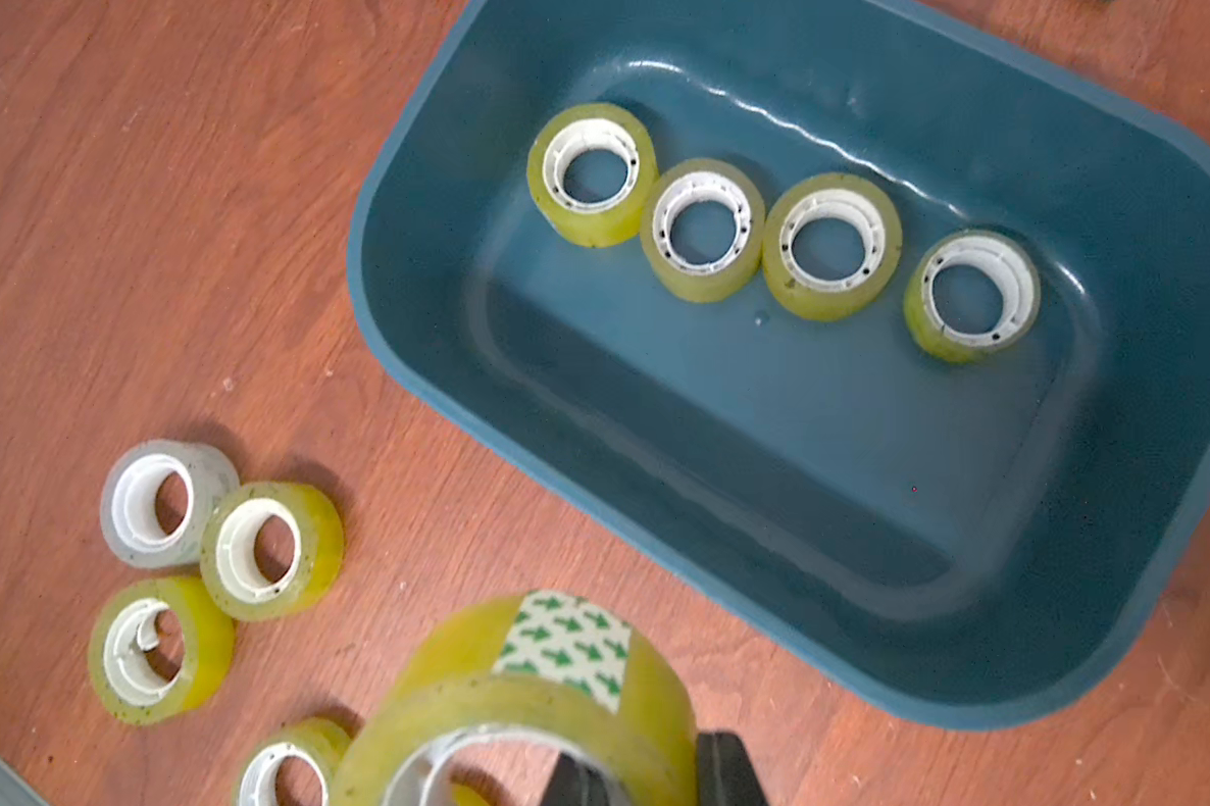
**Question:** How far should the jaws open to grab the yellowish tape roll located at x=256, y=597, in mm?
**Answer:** 51 millimetres

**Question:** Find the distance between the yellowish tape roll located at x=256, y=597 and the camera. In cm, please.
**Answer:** 25.4 centimetres

